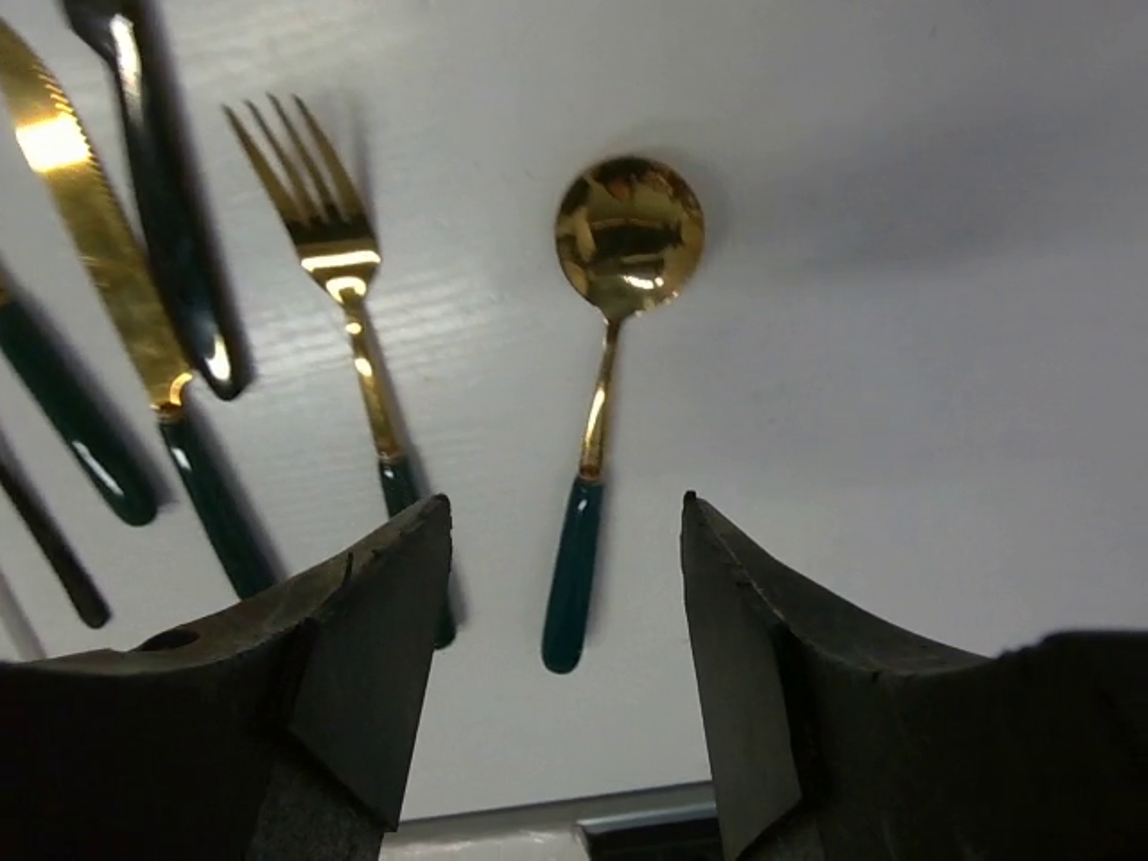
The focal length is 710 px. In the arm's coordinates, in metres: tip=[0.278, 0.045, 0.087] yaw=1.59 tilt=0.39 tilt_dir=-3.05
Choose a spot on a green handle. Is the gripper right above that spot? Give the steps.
Green handle: at (567, 610)
Where the gripper would land: (581, 369)
Gap right in the picture ~ -0.005 m
Gap up in the picture ~ -0.093 m
Picture right, in the arm's axes = (cos(yaw), sin(yaw)) = (cos(1.59), sin(1.59)) = (-0.019, 1.000)
Picture up, in the arm's axes = (-sin(yaw), cos(yaw)) = (-1.000, -0.019)
Move = gap right * picture right + gap up * picture up = -0.005 * (-0.019, 1.000) + (-0.093) * (-1.000, -0.019) = (0.093, -0.003) m
Target = tip + move = (0.278, 0.045) + (0.093, -0.003) = (0.371, 0.042) m
Distance to move = sqrt(0.093**2 + (-0.003)**2) = 0.093 m
Lined up (within 0.02 m)? 0.093 >= 0.02, so no
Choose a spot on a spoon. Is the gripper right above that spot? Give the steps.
Spoon: at (628, 225)
Where the gripper would land: (581, 369)
Gap right in the picture ~ 0.014 m
Gap up in the picture ~ 0.045 m
Picture right, in the arm's axes = (cos(yaw), sin(yaw)) = (cos(1.59), sin(1.59)) = (-0.019, 1.000)
Picture up, in the arm's axes = (-sin(yaw), cos(yaw)) = (-1.000, -0.019)
Move = gap right * picture right + gap up * picture up = 0.014 * (-0.019, 1.000) + 0.045 * (-1.000, -0.019) = (-0.045, 0.013) m
Target = tip + move = (0.278, 0.045) + (-0.045, 0.013) = (0.233, 0.058) m
Distance to move = sqrt((-0.045)**2 + 0.013**2) = 0.047 m
Lined up (within 0.02 m)? 0.047 >= 0.02, so no
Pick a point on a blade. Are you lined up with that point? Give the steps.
Blade: at (49, 133)
Where the gripper would land: (581, 369)
Gap right in the picture ~ -0.141 m
Gap up in the picture ~ 0.069 m
Picture right, in the arm's axes = (cos(yaw), sin(yaw)) = (cos(1.59), sin(1.59)) = (-0.019, 1.000)
Picture up, in the arm's axes = (-sin(yaw), cos(yaw)) = (-1.000, -0.019)
Move = gap right * picture right + gap up * picture up = -0.141 * (-0.019, 1.000) + 0.069 * (-1.000, -0.019) = (-0.066, -0.142) m
Target = tip + move = (0.278, 0.045) + (-0.066, -0.142) = (0.212, -0.097) m
Distance to move = sqrt((-0.066)**2 + (-0.142)**2) = 0.157 m
Lined up (within 0.02 m)? 0.157 >= 0.02, so no
